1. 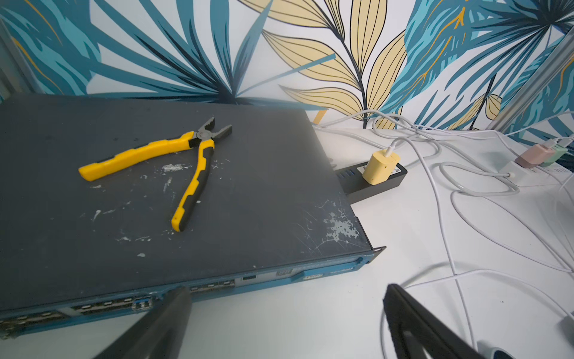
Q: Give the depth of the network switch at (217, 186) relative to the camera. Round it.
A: 24 cm
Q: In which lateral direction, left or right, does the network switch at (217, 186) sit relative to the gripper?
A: left
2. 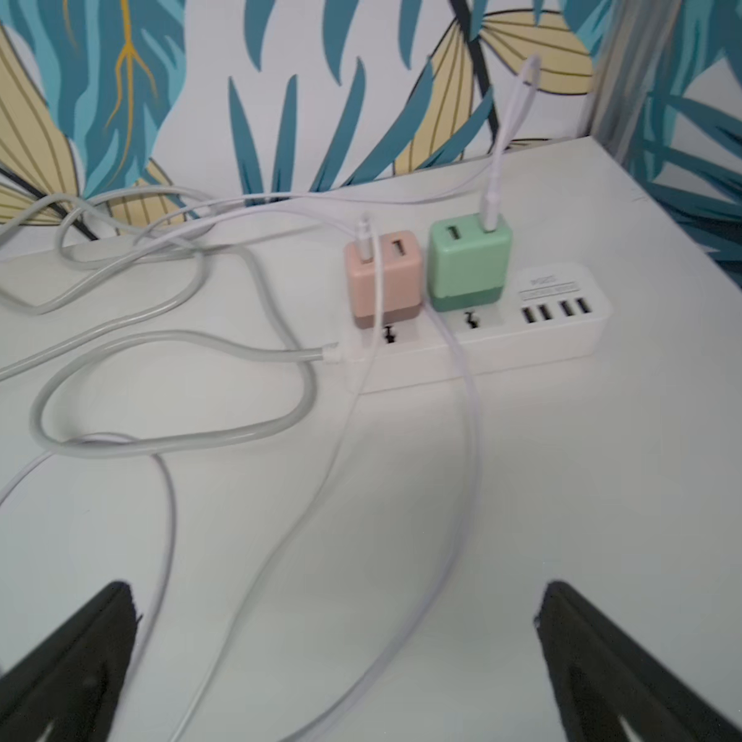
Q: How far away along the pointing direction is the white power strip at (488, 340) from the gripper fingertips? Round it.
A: 16 cm
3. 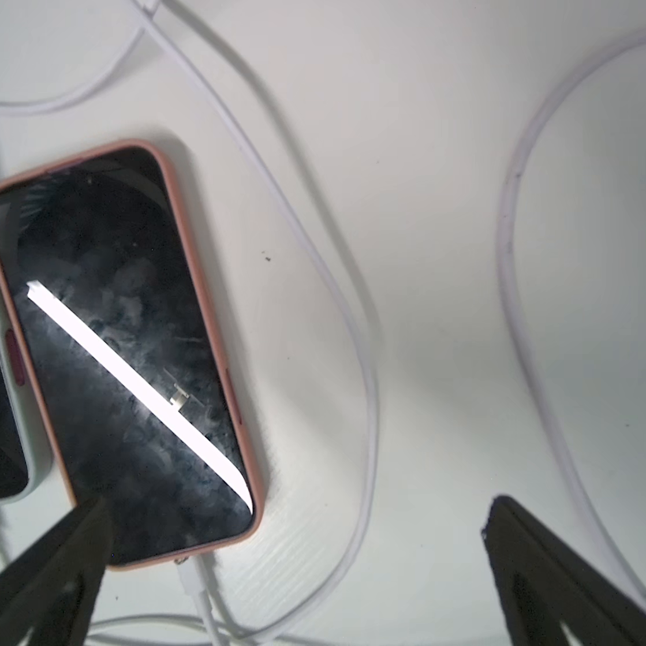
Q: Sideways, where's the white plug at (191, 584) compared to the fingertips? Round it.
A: left by 4 cm
